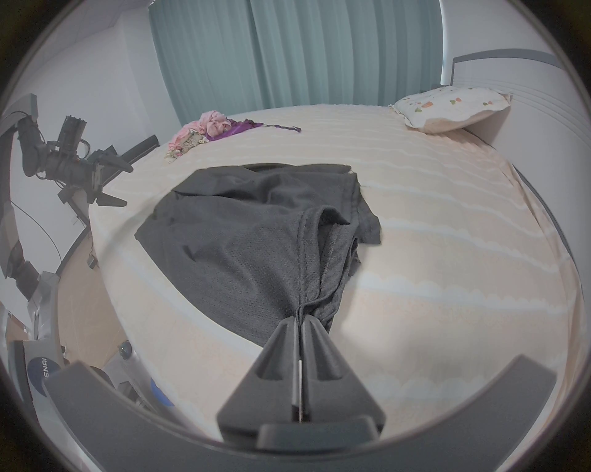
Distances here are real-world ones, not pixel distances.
the spot at pixel [356, 114] ↔ the spot at pixel [371, 108] distance - 12 inches
closer to viewer the spot at pixel [371, 108] vs the spot at pixel [233, 334] - The spot at pixel [233, 334]
depth reading for the spot at pixel [293, 123] - 21 inches
farther from viewpoint the spot at pixel [356, 114] vs the spot at pixel [279, 206] - The spot at pixel [356, 114]
camera-to-spot at pixel [325, 210] distance - 5 inches
